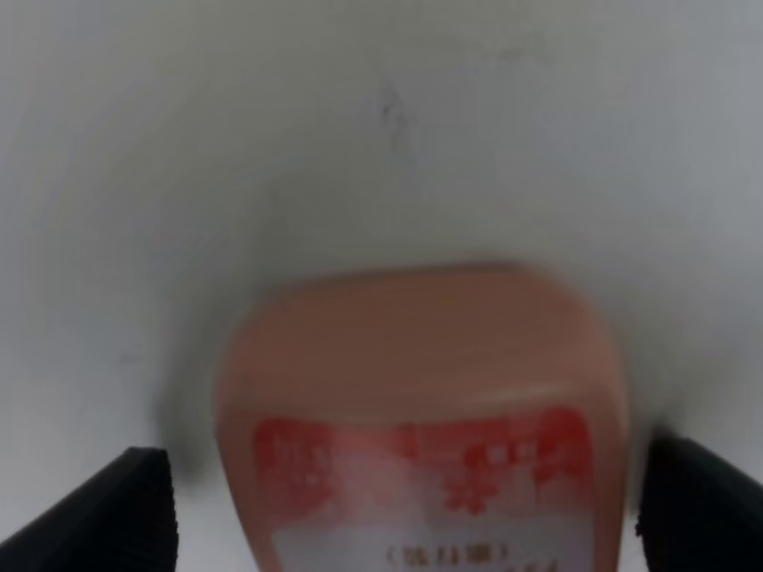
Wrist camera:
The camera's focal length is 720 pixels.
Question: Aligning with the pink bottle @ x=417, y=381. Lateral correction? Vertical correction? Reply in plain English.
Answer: Shift 0.0 inches right and 1.1 inches up.

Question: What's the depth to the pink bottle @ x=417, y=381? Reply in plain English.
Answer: It's roughly 3.8 inches from the lens.

